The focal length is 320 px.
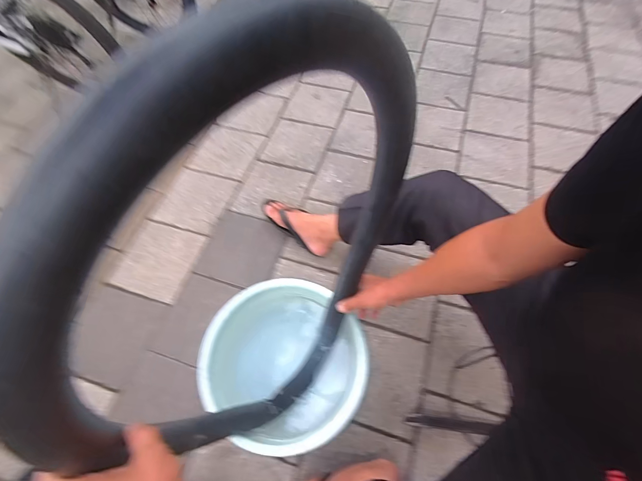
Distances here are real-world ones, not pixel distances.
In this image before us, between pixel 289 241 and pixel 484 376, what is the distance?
67.4 cm

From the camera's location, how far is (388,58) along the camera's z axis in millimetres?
288

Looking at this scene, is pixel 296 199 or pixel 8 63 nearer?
pixel 296 199

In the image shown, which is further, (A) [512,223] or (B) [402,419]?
(B) [402,419]

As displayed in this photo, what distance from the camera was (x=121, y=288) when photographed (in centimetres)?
97.9

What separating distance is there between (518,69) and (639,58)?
52.8 cm

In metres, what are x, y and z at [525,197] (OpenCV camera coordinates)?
(0.710, -0.148, 1.105)

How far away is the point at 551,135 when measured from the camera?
124.4 cm

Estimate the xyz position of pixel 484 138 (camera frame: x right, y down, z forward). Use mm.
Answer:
(652, -408, 1266)

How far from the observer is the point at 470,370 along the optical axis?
33.41 inches

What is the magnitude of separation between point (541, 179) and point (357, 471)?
43.33 inches

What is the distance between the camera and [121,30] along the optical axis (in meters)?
1.646

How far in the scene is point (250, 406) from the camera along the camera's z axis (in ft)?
2.277

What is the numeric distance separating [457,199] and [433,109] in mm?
873

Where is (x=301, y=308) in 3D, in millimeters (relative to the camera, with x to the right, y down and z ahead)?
(-53, 184, 857)

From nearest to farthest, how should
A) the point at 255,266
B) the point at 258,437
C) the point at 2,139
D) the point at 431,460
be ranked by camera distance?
1. the point at 258,437
2. the point at 431,460
3. the point at 255,266
4. the point at 2,139

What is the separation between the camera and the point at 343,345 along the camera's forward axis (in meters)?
0.808

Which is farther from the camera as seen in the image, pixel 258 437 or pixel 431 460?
pixel 431 460

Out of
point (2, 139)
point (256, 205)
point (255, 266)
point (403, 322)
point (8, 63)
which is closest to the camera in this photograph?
point (403, 322)

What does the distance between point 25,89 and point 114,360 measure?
1.432 m

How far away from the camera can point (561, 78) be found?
143.5cm

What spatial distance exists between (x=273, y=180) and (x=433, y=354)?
0.791 m

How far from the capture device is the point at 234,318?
79.6 centimetres
